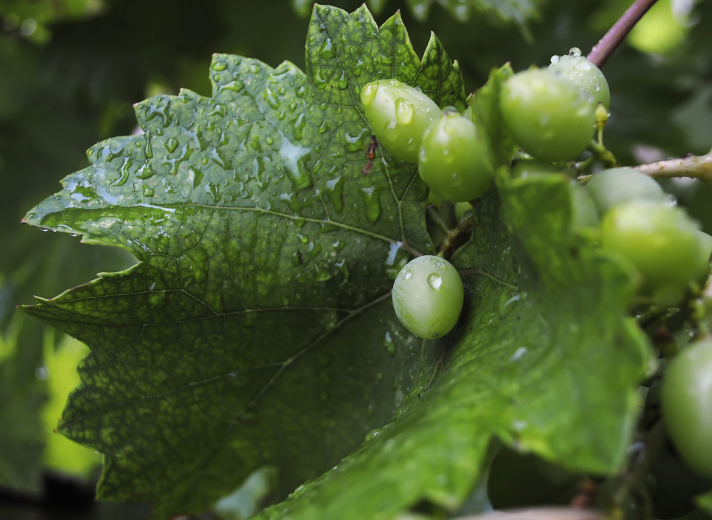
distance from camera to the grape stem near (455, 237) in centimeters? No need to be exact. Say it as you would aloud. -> eighteen centimetres
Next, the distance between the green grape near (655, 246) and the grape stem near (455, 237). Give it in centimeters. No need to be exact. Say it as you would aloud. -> six centimetres
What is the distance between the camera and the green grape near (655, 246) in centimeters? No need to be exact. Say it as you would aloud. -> twelve centimetres
